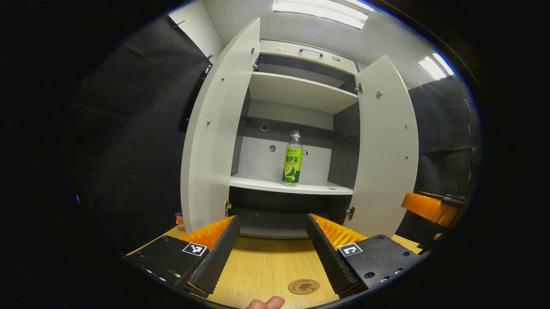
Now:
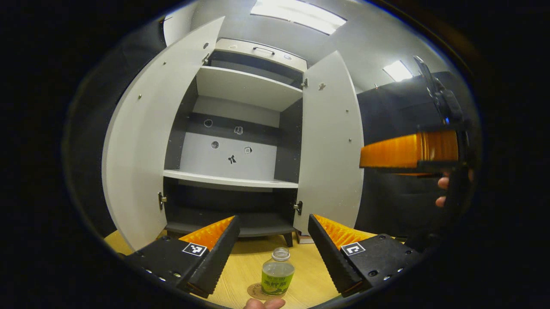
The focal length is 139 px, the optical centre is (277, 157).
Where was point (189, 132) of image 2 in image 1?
[246, 137]
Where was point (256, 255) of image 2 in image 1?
[303, 253]
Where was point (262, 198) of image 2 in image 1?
[315, 199]
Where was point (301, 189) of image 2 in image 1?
[355, 195]
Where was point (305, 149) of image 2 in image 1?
[362, 158]
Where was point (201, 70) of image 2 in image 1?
[253, 76]
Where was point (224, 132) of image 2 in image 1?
[280, 136]
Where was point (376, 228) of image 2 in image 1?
[408, 233]
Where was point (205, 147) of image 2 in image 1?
[262, 151]
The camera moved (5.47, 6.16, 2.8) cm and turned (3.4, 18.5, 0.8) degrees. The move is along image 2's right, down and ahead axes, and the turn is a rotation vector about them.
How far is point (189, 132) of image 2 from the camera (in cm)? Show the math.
Match in image 1: (246, 137)
Lens distortion: too large to triangulate
Estimated depth ≈ 55.3 cm
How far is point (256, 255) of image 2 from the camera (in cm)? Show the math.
Match in image 1: (303, 253)
Lens distortion: too large to triangulate
Estimated depth ≈ 42.0 cm
